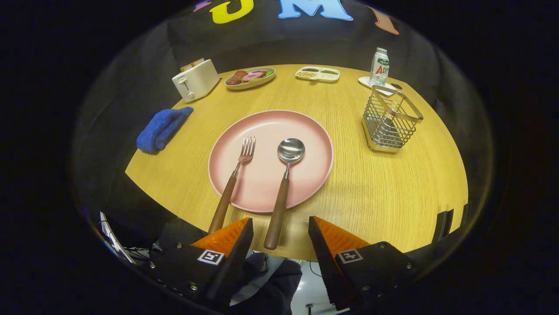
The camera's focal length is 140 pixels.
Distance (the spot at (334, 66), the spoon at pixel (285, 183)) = 71.2 centimetres
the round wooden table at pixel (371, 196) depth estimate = 17.3 centimetres
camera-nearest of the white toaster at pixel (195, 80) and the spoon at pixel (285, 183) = The spoon
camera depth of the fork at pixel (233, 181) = 18.5 centimetres
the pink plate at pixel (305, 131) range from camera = 24.8 centimetres
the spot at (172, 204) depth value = 19.7 centimetres
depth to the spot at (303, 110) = 30.5 centimetres
